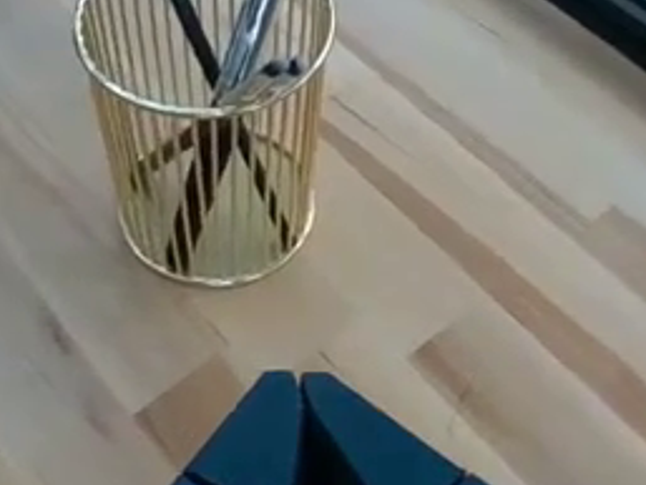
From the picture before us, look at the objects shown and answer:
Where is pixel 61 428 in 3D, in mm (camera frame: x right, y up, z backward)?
(-91, -65, -276)

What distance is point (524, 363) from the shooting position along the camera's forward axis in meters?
0.306

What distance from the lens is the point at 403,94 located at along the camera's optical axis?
0.370m

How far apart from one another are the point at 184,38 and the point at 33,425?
143 millimetres

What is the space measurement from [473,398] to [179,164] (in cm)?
13.4

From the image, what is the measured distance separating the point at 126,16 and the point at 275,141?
6.3 centimetres

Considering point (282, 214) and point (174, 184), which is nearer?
point (174, 184)

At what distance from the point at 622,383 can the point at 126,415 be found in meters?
0.178

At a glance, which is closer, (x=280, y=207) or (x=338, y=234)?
(x=280, y=207)

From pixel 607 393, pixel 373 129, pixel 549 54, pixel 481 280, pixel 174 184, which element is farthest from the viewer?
pixel 549 54

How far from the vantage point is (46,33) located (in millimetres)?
372

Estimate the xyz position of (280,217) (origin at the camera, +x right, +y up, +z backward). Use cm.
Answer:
(-1.6, 0.9, -29.3)

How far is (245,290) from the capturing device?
311 millimetres

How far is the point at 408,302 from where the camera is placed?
1.032 ft

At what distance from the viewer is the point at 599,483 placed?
28.5cm

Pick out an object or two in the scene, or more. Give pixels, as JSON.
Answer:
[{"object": "gold wire cup", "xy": [204, 109]}]

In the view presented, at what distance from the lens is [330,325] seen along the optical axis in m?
0.307

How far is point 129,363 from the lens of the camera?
0.291m
